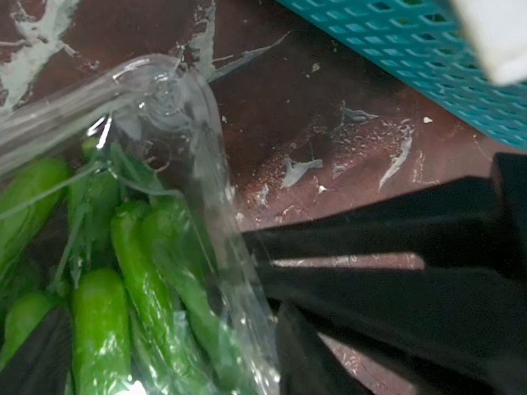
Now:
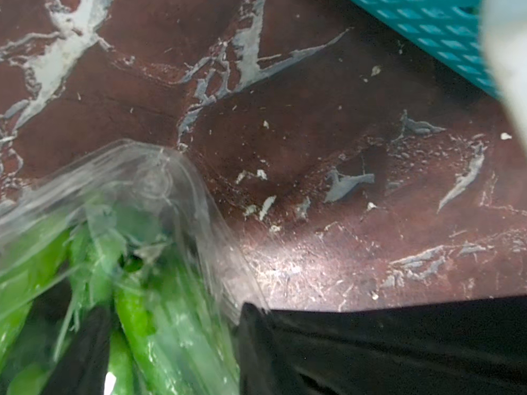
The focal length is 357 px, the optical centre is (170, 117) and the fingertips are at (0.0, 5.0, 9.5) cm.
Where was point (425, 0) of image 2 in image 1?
[347, 1]
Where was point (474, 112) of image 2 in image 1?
[400, 101]
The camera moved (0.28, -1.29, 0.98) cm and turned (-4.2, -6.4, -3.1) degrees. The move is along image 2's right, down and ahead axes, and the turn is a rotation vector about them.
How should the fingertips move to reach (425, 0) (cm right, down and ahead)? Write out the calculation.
In image 1: (347, 1)
Lens distortion: small
With the camera's turn undone = (347, 1) rotated by (4.2, 6.4, 3.1) degrees = (413, -26)
Shift in y = -26 - 0 = -26 px
Pixels from centre = -26 - 117 = -143 px
Depth = (focal length × move down - pixels from centre × move ahead) / shift = (357 × (-1.29) - (-143) × 0.98) / (-26) = (-460.53 - (-140.14)) / (-26) = -320.39 / (-26) = 12.3 cm
Right of the camera ≈ 8.8 cm
Down from the camera ≈ -3.8 cm
Offset = (right, down, depth) - fingertips = (8.8, -3.8, 12.3) - (0.0, 5.0, 9.5) = (8.8, -8.8, 2.8) cm
Between the fingers? no
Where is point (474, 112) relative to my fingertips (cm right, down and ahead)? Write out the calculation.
In image 1: (400, 101)
Lens distortion: small
With the camera's turn undone = (400, 101) rotated by (4.2, 6.4, 3.1) degrees = (464, 87)
Shift in y = 87 - 112 = -25 px
Pixels from centre = 87 - 117 = -30 px
Depth = (focal length × move down - pixels from centre × move ahead) / shift = (357 × (-1.29) - (-30) × 0.98) / (-25) = (-460.53 - (-29.4)) / (-25) = -431.13 / (-25) = 17.2 cm
Right of the camera = (x - centre x) × depth / focal length = (474 - 170) × 17.2 / 357 = 14.6 cm
Down from the camera = (y - centre y) × depth / focal length = (112 - 117) × 17.2 / 357 = -0.2 cm
Offset = (right, down, depth) - fingertips = (14.6, -0.2, 17.2) - (0.0, 5.0, 9.5) = (14.6, -5.2, 7.7) cm
Between the fingers? no
